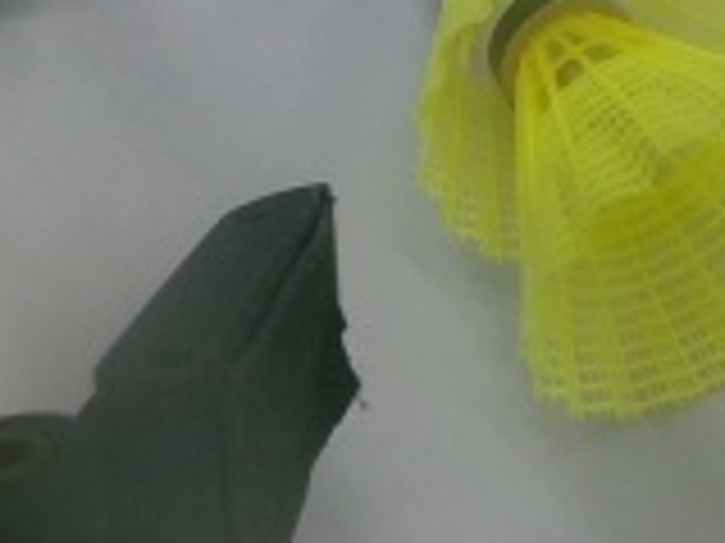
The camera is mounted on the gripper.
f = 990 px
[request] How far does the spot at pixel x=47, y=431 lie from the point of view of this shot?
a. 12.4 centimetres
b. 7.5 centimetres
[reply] b. 7.5 centimetres
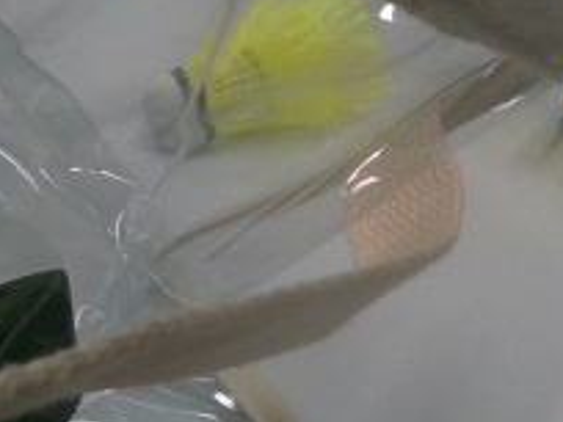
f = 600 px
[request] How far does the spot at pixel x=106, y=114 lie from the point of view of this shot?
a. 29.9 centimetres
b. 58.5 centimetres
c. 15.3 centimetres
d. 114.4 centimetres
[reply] a. 29.9 centimetres
